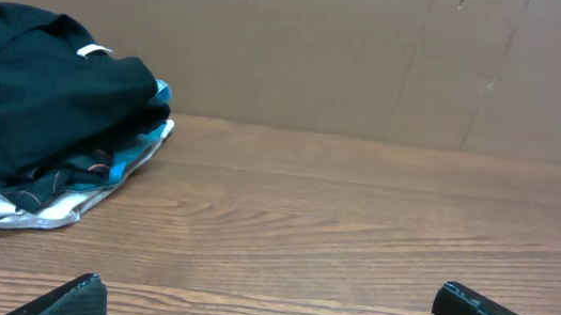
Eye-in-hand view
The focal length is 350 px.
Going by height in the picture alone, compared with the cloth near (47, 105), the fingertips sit lower.
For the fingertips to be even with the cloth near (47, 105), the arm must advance 23 centimetres.
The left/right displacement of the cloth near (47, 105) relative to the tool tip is 20 centimetres to the left.
